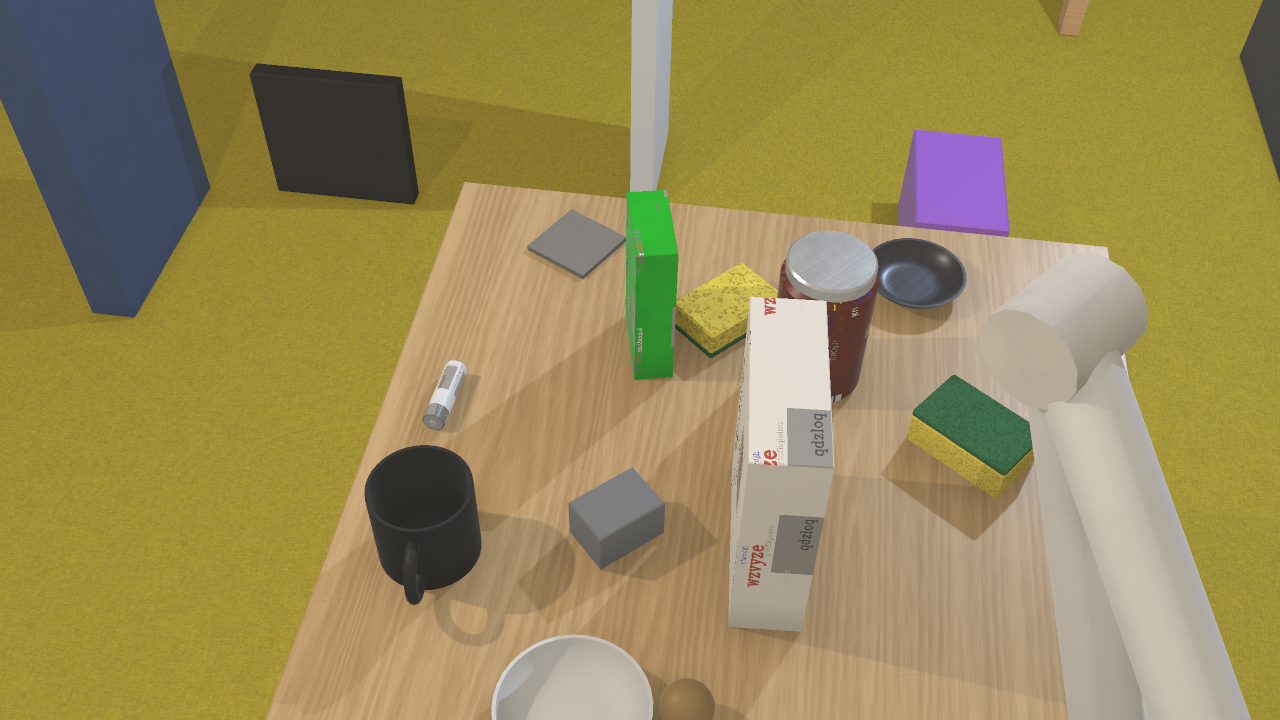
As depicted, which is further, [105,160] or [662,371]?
[105,160]

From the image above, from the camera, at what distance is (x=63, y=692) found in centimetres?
196.7

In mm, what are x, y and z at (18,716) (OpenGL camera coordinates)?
(-953, -547, -1939)

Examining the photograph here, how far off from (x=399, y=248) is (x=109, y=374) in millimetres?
625

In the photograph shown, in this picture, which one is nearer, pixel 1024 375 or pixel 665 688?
pixel 1024 375

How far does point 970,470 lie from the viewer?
3.681 ft

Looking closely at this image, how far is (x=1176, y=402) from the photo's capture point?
2.405 metres

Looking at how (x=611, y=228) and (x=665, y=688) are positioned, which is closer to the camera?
(x=665, y=688)

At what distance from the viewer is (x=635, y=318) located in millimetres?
1149

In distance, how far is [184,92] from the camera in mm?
3037

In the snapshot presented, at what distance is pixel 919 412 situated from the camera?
1.135 metres

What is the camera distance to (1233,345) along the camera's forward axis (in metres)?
2.509

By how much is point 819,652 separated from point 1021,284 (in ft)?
1.631

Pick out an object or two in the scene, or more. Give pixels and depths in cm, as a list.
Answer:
- mug (423, 502): 109.8 cm
- sponge (973, 435): 111.8 cm

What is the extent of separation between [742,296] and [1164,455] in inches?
54.89

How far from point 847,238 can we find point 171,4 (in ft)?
8.904

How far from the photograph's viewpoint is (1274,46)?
9.754 feet

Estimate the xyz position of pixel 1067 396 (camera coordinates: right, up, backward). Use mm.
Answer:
(200, -17, -592)
